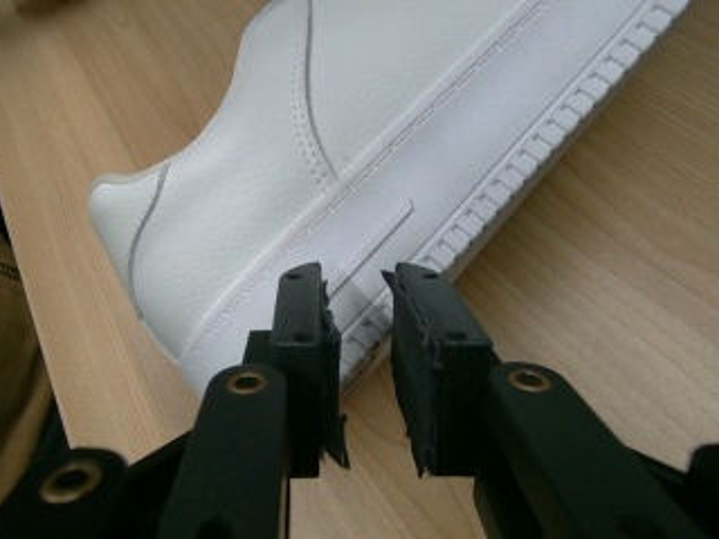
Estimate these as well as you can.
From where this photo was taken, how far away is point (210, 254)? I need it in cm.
12 cm.
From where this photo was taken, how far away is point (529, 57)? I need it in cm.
12 cm.
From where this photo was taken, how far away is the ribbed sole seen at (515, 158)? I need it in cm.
12 cm.
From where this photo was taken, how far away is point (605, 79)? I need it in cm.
12 cm.
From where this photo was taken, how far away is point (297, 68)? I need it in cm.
13 cm.
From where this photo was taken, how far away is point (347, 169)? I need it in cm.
12 cm.
